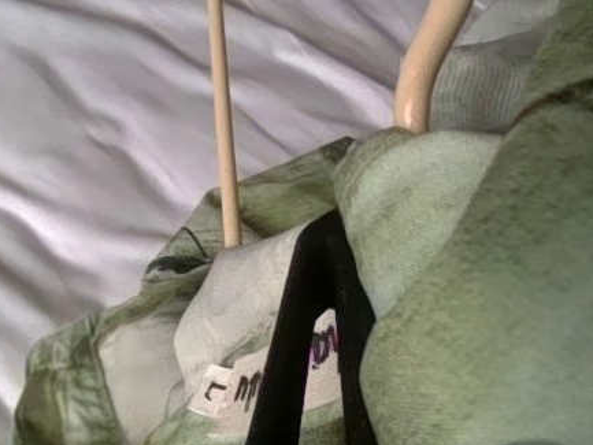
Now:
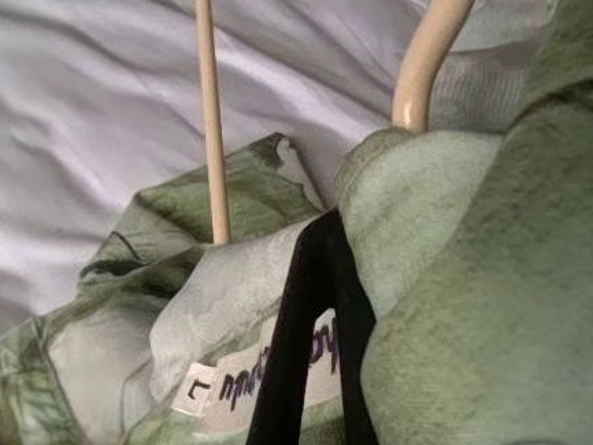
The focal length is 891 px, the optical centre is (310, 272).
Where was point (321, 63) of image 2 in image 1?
[388, 68]
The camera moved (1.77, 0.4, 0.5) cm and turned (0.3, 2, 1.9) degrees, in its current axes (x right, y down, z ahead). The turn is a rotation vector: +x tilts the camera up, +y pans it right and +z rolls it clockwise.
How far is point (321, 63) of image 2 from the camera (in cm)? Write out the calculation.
Match in image 1: (388, 68)
Lens distortion: small
With the camera's turn undone = (388, 68) rotated by (-0.3, -2, -1.9) degrees = (350, 71)
Shift in x = 350 − 321 = 29 px
Pixels from centre = 350 − 310 = 40 px
Depth = (focal length × move right − pixels from centre × move ahead) ÷ shift = (891 × 1.77 − 40 × 0.5) ÷ 29 = (1577.07 − 20) ÷ 29 = 1557.07 ÷ 29 = 53.7 cm
